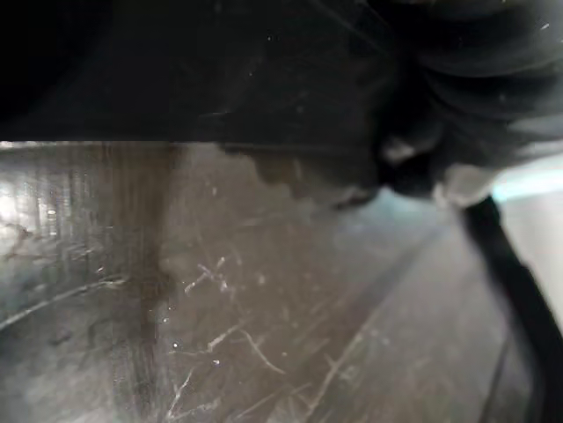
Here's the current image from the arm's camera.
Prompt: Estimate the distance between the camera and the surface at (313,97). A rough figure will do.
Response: 7 cm

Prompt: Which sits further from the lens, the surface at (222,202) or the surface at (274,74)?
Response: the surface at (222,202)

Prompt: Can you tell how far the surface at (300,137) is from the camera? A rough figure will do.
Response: 9 cm

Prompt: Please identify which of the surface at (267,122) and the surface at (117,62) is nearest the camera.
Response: the surface at (117,62)

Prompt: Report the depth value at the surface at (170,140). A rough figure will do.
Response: 8 cm

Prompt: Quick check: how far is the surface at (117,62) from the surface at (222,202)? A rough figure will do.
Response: 5 cm

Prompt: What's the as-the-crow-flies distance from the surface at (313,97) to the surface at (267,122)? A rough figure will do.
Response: 3 cm

